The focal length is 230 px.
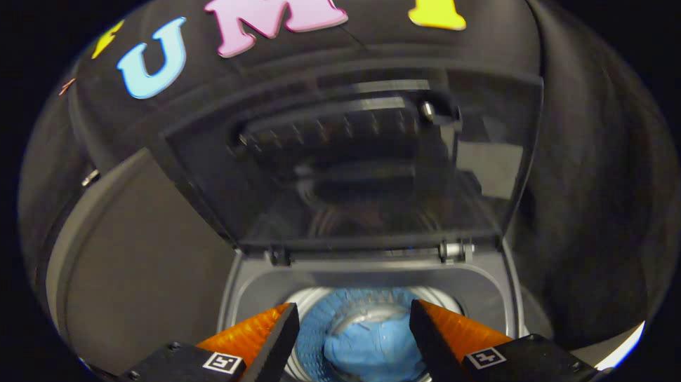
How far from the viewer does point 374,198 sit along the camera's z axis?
0.241m

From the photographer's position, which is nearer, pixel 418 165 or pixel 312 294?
pixel 418 165

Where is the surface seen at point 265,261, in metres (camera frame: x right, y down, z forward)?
(-0.118, 0.124, 0.322)

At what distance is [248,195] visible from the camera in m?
0.265

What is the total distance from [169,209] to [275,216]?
0.159 meters

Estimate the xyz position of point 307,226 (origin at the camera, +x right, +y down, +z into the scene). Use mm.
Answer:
(-42, 51, 285)

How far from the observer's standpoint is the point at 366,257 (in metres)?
0.288

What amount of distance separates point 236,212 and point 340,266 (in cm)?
16.8

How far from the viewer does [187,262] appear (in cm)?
25.8

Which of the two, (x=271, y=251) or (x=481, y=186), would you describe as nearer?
(x=481, y=186)

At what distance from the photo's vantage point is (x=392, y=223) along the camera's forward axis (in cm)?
26.0

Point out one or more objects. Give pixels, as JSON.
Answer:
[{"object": "transparent lid", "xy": [356, 165]}, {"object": "pale grey panel", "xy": [131, 270]}, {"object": "blue garment", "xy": [370, 354]}, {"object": "top-loading washing machine", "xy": [363, 291]}]

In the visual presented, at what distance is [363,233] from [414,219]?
0.221ft

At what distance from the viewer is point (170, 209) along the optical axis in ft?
0.808

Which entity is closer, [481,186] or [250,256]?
[481,186]

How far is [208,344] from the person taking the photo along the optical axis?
0.071 metres

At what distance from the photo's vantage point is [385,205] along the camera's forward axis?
24.5 cm

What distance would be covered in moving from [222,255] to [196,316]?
5.31 inches
